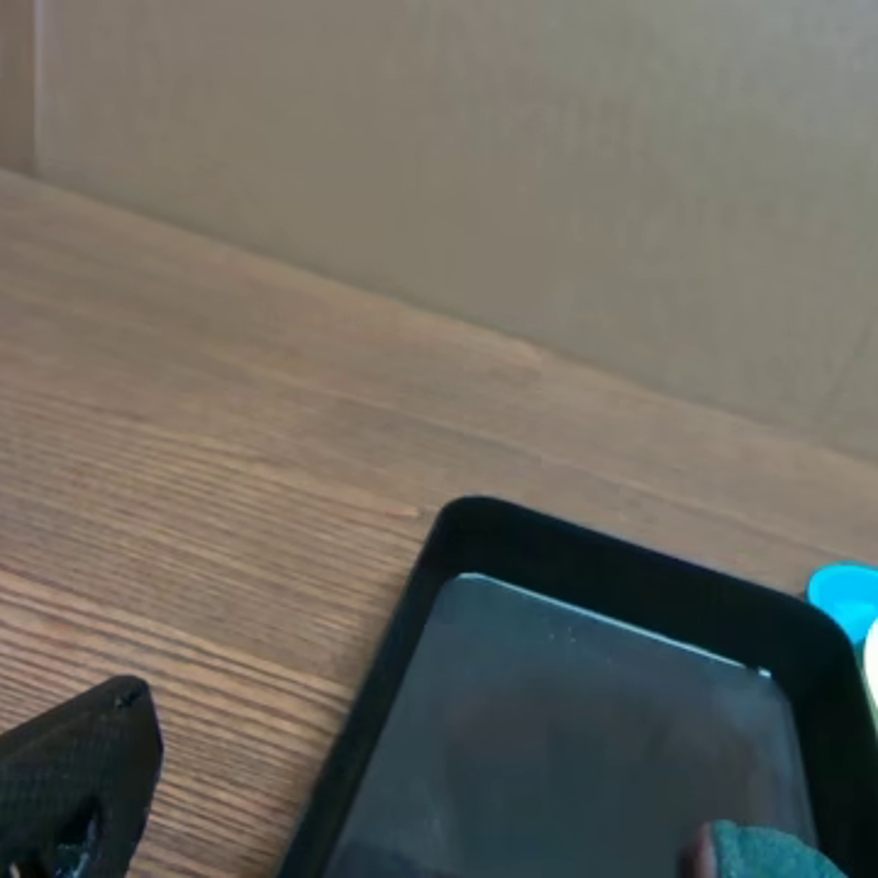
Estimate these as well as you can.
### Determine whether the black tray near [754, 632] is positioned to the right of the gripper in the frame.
Yes

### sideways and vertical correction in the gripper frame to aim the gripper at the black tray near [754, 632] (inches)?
3.9 right / 6.7 down

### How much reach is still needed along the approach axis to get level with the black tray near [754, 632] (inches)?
8.7

